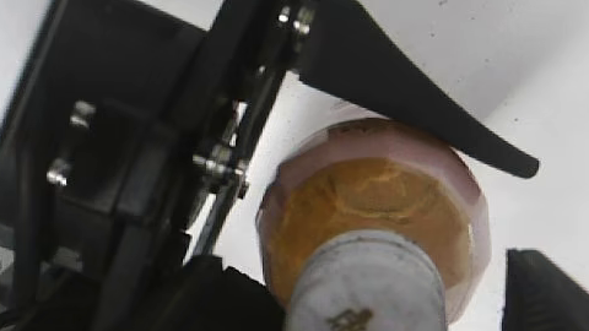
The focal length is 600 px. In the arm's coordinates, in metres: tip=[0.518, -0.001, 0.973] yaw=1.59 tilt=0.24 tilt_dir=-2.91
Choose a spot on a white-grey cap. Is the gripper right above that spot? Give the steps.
White-grey cap: at (365, 325)
Spot straight below the gripper: (366, 299)
Error right in the image ≈ 0.000 m
Error up in the image ≈ 0.004 m
Image right, in the arm's axes = (cos(yaw), sin(yaw)) = (cos(1.59), sin(1.59)) = (-0.019, 1.000)
Image up, in the arm's axes = (-sin(yaw), cos(yaw)) = (-1.000, -0.019)
Move = error right × image right + error up × image up = 0.000 × (-0.019, 1.000) + 0.004 × (-1.000, -0.019) = (-0.004, 0.000) m
Goal = tip + move = (0.518, -0.001) + (-0.004, 0.000) = (0.514, -0.001) m
Length of the move = √((-0.004)² + 0.000²) = 0.004 m
Lined up (within 0.02 m)? 0.004 < 0.02, so yes
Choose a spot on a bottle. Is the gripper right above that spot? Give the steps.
Bottle: at (367, 195)
Spot straight below the gripper: (366, 299)
Error right in the image ≈ -0.001 m
Error up in the image ≈ 0.018 m
Image right, in the arm's axes = (cos(yaw), sin(yaw)) = (cos(1.59), sin(1.59)) = (-0.019, 1.000)
Image up, in the arm's axes = (-sin(yaw), cos(yaw)) = (-1.000, -0.019)
Move = error right × image right + error up × image up = -0.001 × (-0.019, 1.000) + 0.018 × (-1.000, -0.019) = (-0.018, -0.001) m
Goal = tip + move = (0.518, -0.001) + (-0.018, -0.001) = (0.500, -0.002) m
Length of the move = √((-0.018)² + (-0.001)²) = 0.018 m
Lined up (within 0.02 m)? 0.018 < 0.02, so yes
